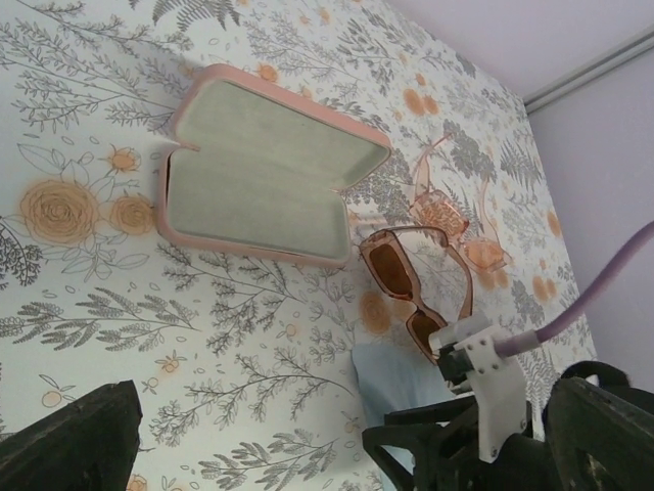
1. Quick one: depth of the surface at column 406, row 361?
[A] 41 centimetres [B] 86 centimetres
A
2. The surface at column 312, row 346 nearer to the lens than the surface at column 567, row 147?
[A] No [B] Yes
B
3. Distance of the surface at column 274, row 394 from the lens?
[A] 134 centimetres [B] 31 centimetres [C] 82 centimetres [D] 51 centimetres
B
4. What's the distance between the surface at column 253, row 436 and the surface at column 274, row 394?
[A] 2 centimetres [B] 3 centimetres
B
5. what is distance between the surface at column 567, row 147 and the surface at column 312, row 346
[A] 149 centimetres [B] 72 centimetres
B
